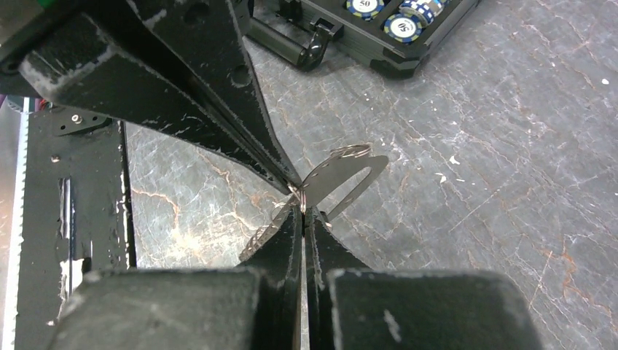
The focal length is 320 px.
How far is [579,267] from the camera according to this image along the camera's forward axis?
0.287 m

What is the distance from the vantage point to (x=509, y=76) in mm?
366

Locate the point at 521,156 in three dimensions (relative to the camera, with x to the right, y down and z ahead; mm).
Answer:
(226, -21, 330)

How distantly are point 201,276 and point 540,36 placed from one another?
49.2 centimetres

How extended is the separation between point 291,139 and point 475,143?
0.201m

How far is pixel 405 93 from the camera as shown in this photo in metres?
0.368

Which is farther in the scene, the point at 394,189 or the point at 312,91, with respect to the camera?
the point at 312,91

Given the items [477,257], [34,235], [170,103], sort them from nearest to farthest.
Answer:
1. [170,103]
2. [477,257]
3. [34,235]

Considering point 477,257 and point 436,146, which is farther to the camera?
point 436,146

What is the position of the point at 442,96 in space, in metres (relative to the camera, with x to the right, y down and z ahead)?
(0.156, -0.092, 0.363)

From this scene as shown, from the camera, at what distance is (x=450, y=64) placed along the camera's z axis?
37.8 centimetres

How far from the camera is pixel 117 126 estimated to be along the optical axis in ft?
1.261

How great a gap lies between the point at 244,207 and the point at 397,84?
8.99 inches

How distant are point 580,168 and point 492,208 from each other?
0.341ft

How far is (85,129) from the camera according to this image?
378mm

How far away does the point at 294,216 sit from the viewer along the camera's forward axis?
127mm

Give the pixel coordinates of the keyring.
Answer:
[350, 172]

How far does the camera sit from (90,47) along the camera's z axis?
7.1cm
